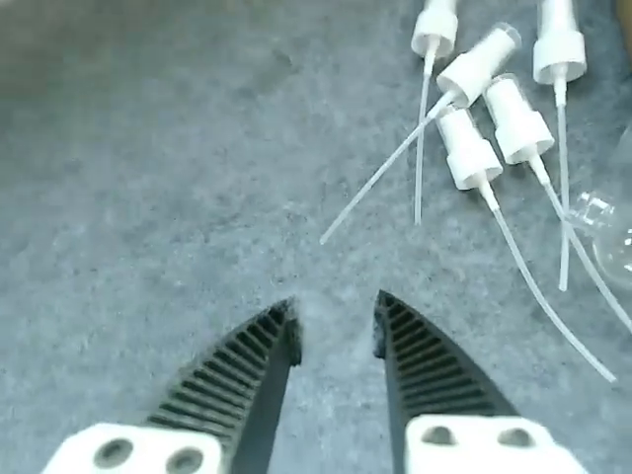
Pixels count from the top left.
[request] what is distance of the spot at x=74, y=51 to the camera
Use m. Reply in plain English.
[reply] About 0.333 metres.
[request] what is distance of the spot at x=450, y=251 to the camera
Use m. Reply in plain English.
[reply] About 0.224 metres.
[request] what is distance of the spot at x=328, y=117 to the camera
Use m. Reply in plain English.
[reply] About 0.253 metres.
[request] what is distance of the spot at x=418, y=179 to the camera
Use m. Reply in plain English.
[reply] About 0.233 metres.
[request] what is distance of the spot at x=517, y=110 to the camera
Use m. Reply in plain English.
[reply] About 0.204 metres.
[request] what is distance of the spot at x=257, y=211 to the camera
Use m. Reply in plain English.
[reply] About 0.264 metres.
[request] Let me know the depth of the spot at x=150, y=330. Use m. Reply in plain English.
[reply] Estimated at 0.283 metres.
